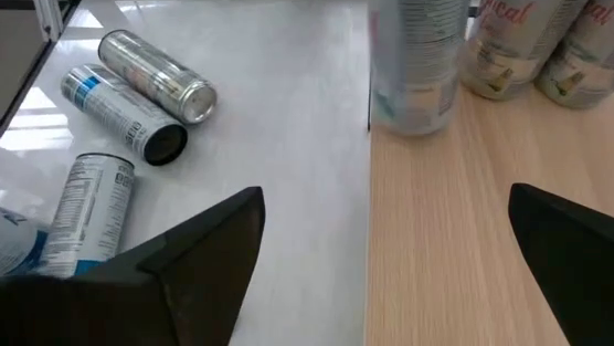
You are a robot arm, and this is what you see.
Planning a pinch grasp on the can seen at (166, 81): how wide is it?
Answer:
~0.053 m
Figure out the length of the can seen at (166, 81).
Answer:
~0.163 m
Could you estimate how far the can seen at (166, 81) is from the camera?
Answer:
~0.411 m
